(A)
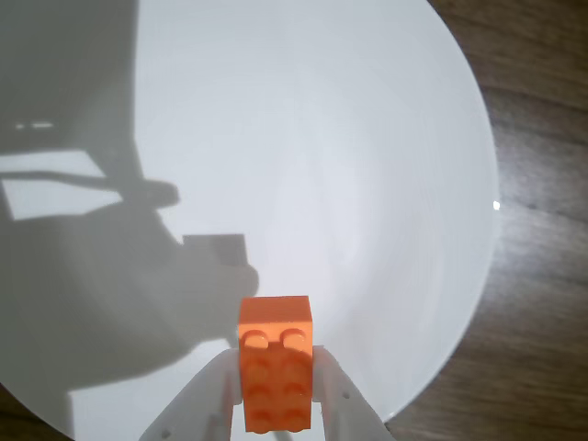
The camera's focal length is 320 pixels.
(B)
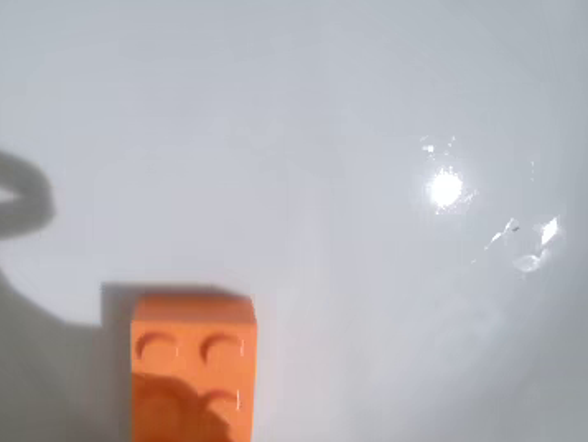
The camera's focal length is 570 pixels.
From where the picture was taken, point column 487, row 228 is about 96 millimeters away.
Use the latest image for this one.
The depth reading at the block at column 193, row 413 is 81 millimeters.
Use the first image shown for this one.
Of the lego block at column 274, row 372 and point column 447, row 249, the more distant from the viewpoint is point column 447, row 249.
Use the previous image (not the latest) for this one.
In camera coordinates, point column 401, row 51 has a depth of 95 millimeters.
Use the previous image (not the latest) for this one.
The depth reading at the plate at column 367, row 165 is 110 millimeters.
